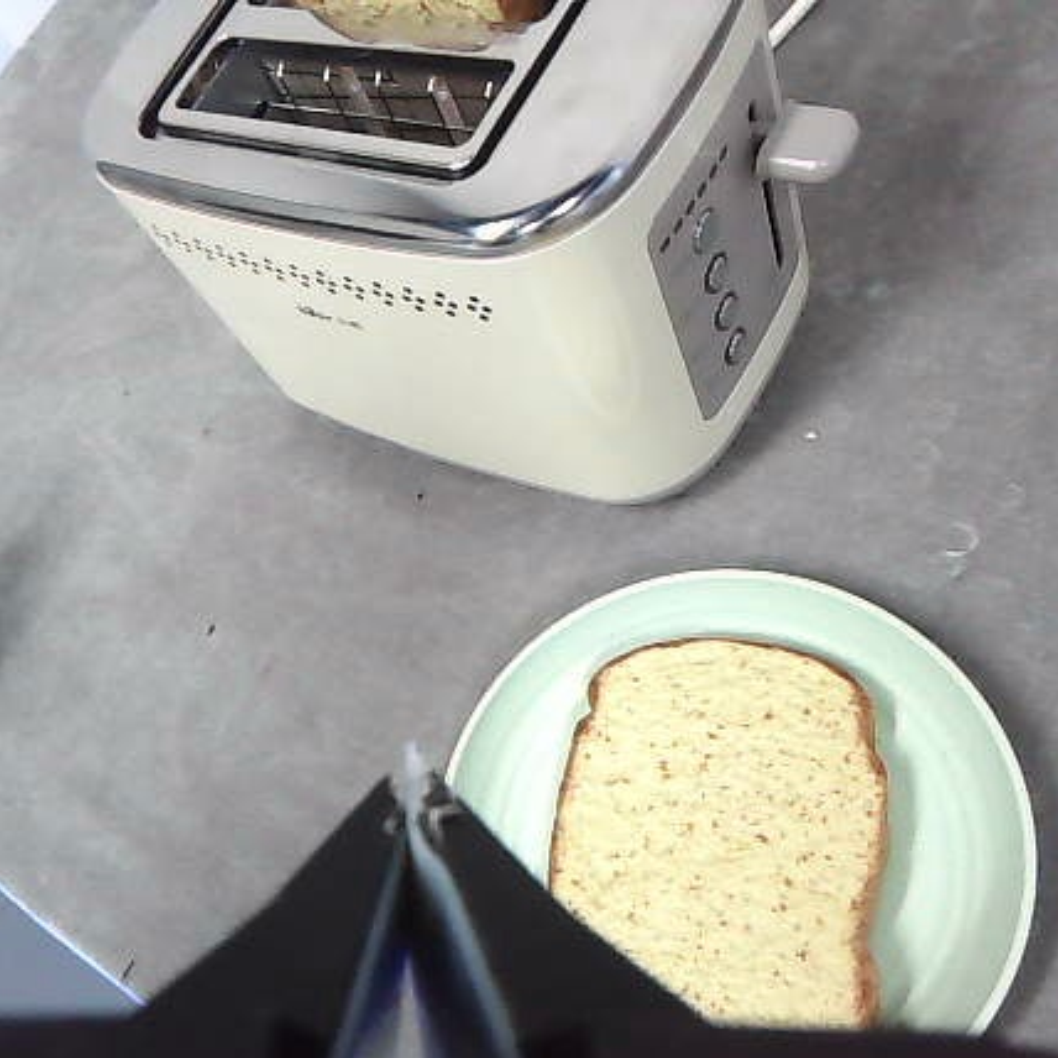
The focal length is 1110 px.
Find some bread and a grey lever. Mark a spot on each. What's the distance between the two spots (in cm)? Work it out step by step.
Bread: at (720, 839), depth ≈ 38.6 cm
Grey lever: at (807, 149), depth ≈ 37.1 cm
Gap across the image ≈ 23.4 cm
Depth gap = 38.6 − 37.1 = 1.5 cm
Straight-line distance = √(gap across the image² + depth gap²) = √(23.4² + 1.5²) = 23.4 cm
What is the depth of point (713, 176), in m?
0.365
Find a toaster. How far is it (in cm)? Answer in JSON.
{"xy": [510, 258], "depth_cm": 34.4}
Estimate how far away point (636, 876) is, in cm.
39.2
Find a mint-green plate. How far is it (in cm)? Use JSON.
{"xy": [955, 901], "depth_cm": 36.6}
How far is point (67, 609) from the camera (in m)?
0.595
